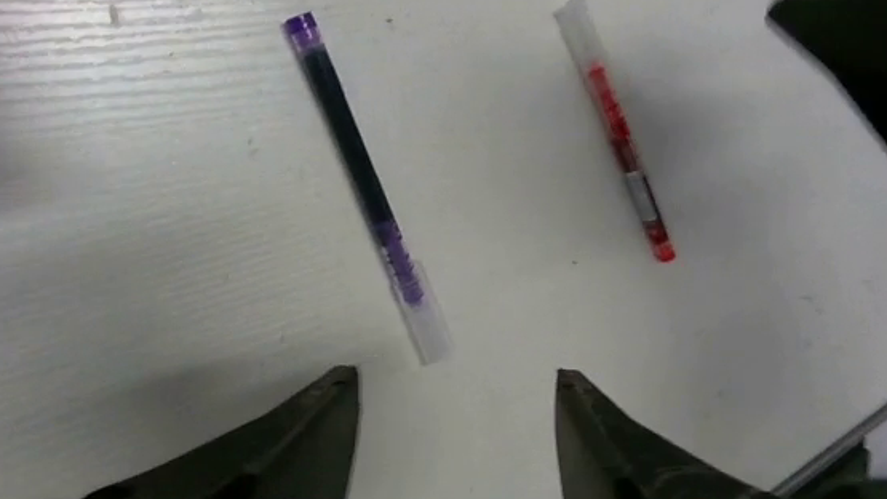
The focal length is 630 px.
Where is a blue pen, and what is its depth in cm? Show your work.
Position in the image: (361, 187)
Edges: (298, 17), (439, 358)
Size in pixels = sqrt((439 - 298)**2 + (358 - 17)**2) = 369 px
Real size ~ 14.2 cm
Distance from the camera = focal length * real size / size in pixels = 630 * 14.2 / 369 = 24.2 cm
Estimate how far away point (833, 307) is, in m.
0.463
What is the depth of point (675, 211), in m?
0.340
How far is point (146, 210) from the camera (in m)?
0.199
